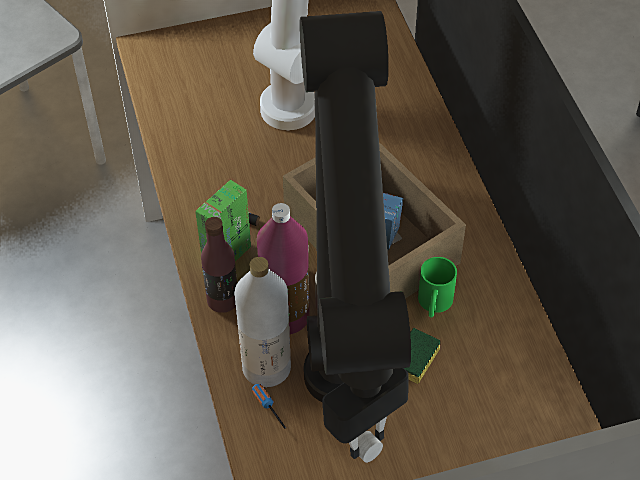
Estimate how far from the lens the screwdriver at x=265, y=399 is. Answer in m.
2.15 metres
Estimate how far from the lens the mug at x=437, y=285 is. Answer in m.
2.22 metres
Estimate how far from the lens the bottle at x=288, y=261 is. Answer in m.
2.08 metres
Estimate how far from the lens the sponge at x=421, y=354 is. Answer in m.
2.20 metres
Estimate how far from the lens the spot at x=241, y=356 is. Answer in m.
2.17 metres
